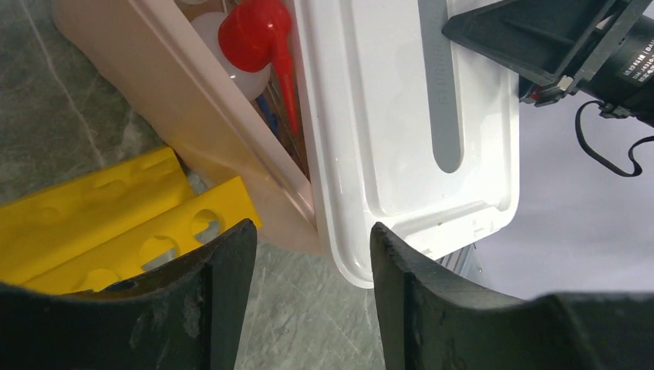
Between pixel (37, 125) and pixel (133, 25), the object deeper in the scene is pixel (37, 125).
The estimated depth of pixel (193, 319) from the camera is 8.0 centimetres.
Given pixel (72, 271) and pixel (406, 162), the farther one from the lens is pixel (406, 162).
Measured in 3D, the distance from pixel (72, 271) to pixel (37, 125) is 12.7 centimetres.
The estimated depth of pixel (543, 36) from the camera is 20.7 centimetres.
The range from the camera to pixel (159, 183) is 25.3 centimetres.
